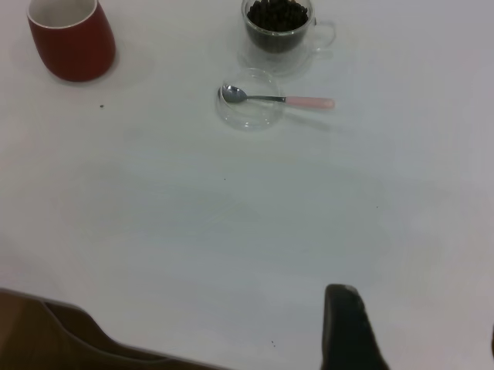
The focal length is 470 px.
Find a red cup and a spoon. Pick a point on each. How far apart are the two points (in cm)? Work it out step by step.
Red cup: at (71, 31), depth ≈ 53.3 cm
Spoon: at (234, 94), depth ≈ 59.5 cm
Gap in the image plane ≈ 19.1 cm
Depth gap = 59.5 − 53.3 = 6.2 cm
Distance = √(gap in the image plane² + depth gap²) = √(19.1² + 6.2²) = 20.1 cm
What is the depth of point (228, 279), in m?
0.483
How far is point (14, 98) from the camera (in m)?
0.596
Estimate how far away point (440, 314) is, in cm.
46.7
